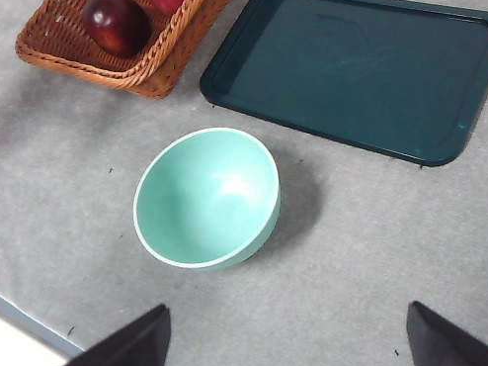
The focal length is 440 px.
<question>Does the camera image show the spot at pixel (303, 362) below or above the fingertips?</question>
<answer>below</answer>
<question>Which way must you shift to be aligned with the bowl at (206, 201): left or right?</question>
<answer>left</answer>
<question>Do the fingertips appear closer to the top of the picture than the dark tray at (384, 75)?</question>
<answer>no</answer>
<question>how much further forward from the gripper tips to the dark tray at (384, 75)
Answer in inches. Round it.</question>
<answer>13in</answer>
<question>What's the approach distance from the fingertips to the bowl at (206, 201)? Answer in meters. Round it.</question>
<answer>0.26m</answer>
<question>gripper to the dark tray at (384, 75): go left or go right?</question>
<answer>right</answer>
